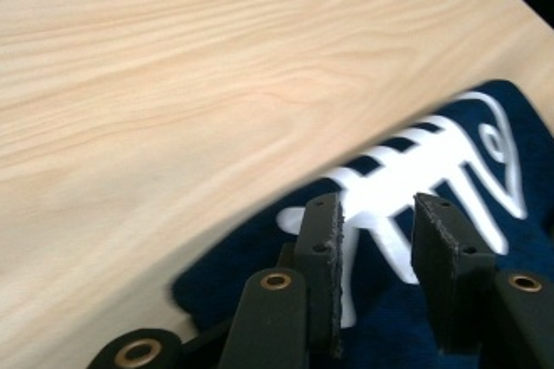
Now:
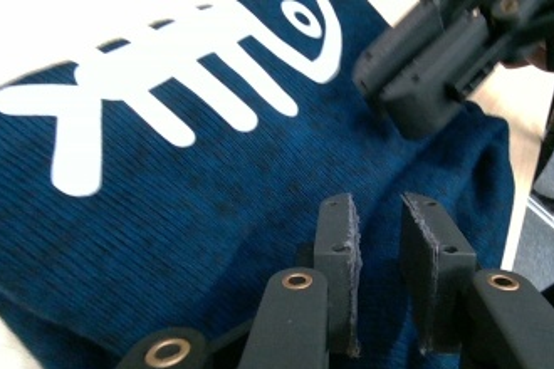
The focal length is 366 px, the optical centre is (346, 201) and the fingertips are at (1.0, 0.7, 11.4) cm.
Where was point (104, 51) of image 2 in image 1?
[362, 173]
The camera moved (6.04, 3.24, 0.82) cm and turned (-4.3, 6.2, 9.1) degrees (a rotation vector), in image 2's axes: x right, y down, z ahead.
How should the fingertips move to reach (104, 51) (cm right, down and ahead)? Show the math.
Same point in image 1: (362, 173)
Lens distortion: small
Without the rotation = (362, 173) rotated by (4.3, -6.2, -9.1) degrees = (316, 146)
Disparity in x = 316 − 104 = 212 px
Pixels from centre = 316 − 346 = -30 px
Depth = (focal length × move right − pixels from centre × move ahead) / disparity = (366 × 6.04 − (-30) × 0.82) / 212 = (2210.64 − (-24.6)) / 212 = 2235.24 / 212 = 10.5 cm
Right of the camera = (x − centre x) × depth / focal length = (104 − 346) × 10.5 / 366 = -6.9 cm
Down from the camera = (y − centre y) × depth / focal length = (51 − 201) × 10.5 / 366 = -4.3 cm
From the fingertips = (right, down, depth) − fingertips = (-6.9, -4.3, 10.5) − (1.0, 0.7, 11.4) = (-7.9, -5.0, -0.9) cm
Is that point where the fingertips would close? no
